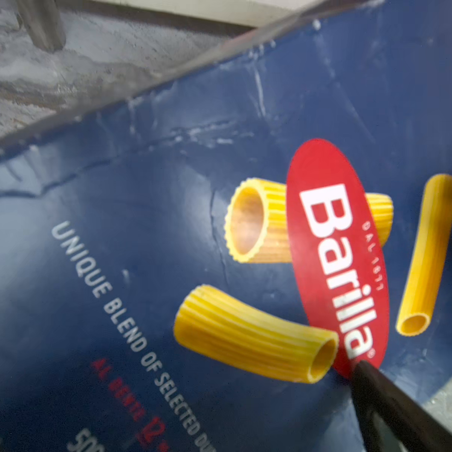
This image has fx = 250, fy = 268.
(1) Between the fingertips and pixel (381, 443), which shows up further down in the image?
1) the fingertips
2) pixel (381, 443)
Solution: 2)
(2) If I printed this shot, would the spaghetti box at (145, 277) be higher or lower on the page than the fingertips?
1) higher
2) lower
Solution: 1)
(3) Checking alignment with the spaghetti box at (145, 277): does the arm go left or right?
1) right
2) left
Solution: 2)
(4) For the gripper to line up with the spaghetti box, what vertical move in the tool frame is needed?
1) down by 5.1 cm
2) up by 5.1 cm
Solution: 2)
